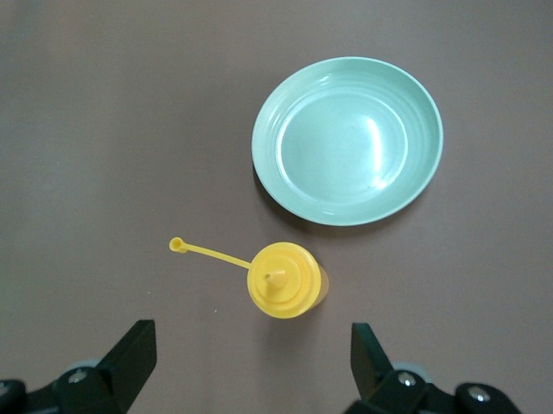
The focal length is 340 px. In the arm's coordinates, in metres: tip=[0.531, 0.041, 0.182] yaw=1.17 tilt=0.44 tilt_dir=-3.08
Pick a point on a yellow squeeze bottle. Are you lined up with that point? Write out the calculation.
Yellow squeeze bottle: pixel (283, 279)
Spot straight below the gripper: (304, 314)
Gap right in the image: about 0.009 m (as if seen from straight overhead; perspective puts the point's pixel left of the landing spot)
Gap up in the image: about 0.025 m
Image right, in the arm's axes = (cos(yaw), sin(yaw)) = (cos(1.17), sin(1.17)) = (0.390, 0.921)
Image up, in the arm's axes = (-sin(yaw), cos(yaw)) = (-0.921, 0.390)
Move = gap right * image right + gap up * image up = 0.009 * (0.390, 0.921) + 0.025 * (-0.921, 0.390) = (-0.020, 0.018) m
New position = tip + move = (0.531, 0.041) + (-0.020, 0.018) = (0.511, 0.059) m
Distance to move = sqrt((-0.020)^2 + 0.018^2) = 0.027 m
Lined up (within 0.02 m)? 0.027 >= 0.02, so no
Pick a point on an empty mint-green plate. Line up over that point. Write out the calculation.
Empty mint-green plate: pixel (348, 139)
Spot straight below the gripper: (304, 314)
Gap right in the image: about 0.057 m
Gap up in the image: about 0.187 m
Image right, in the arm's axes = (cos(yaw), sin(yaw)) = (cos(1.17), sin(1.17)) = (0.390, 0.921)
Image up, in the arm's axes = (-sin(yaw), cos(yaw)) = (-0.921, 0.390)
Move = gap right * image right + gap up * image up = 0.057 * (0.390, 0.921) + 0.187 * (-0.921, 0.390) = (-0.150, 0.125) m
New position = tip + move = (0.531, 0.041) + (-0.150, 0.125) = (0.381, 0.166) m
Distance to move = sqrt((-0.150)^2 + 0.125^2) = 0.195 m
Already lined up (within 0.02 m)? 0.195 >= 0.02, so no
